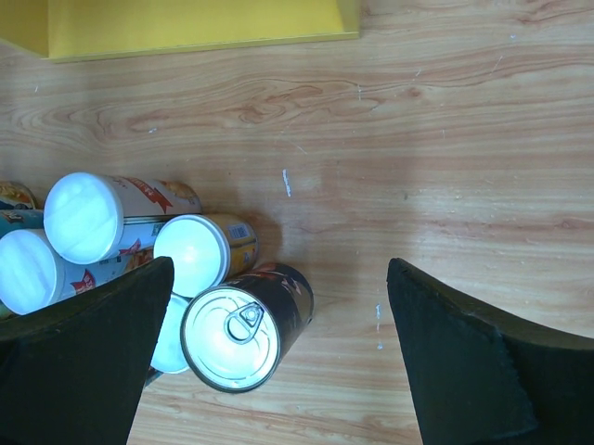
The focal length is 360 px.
> Suppose the photo is turned upside down. Does the short white-lidded can located at (99, 217) end up nearer the bottom than the silver-topped can located at (242, 324)? Return JSON.
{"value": "yes"}
> An instruction says 'move ___ from the silver-topped can located at (242, 324) to reach the short white-lidded can located at (99, 217)' in the camera's view. Which word would make it wrong, left or right? Return JSON.
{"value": "right"}
> After a pan to centre the short white-lidded can located at (99, 217) that goes twice as far as needed, on which side of centre does the short white-lidded can located at (99, 217) end up, left or right? Return JSON.
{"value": "right"}
